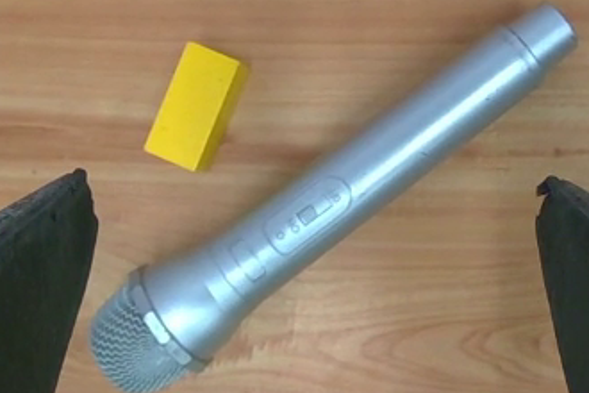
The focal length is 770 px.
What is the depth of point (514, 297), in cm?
33.0
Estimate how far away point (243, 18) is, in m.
0.351
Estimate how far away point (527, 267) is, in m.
0.330
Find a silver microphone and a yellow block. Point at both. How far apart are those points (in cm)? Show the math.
Silver microphone: pixel (184, 301), depth ≈ 30.1 cm
Yellow block: pixel (206, 84), depth ≈ 32.4 cm
Difference in the image plane ≈ 8.5 cm
Depth difference = 32.4 - 30.1 = 2.3 cm
Straight-line distance = √(difference in the image plane² + depth difference²) = √(8.5² + 2.3²) = 8.8 cm
